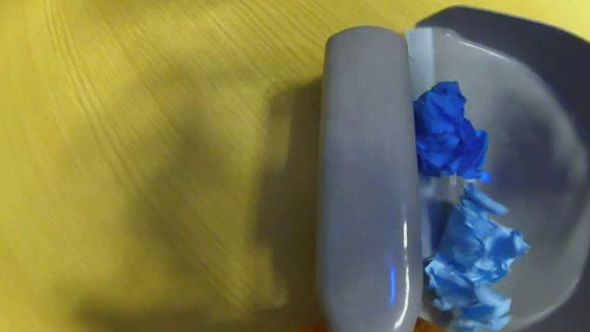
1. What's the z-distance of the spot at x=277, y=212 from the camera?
The camera is 16.2 centimetres from the spot at x=277, y=212.
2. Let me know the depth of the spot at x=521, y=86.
I'd estimate 16.1 centimetres.
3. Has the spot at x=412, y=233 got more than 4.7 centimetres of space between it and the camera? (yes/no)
Yes
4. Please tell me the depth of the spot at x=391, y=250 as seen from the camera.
It's 10.2 centimetres away.
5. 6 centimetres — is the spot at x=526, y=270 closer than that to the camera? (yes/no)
No
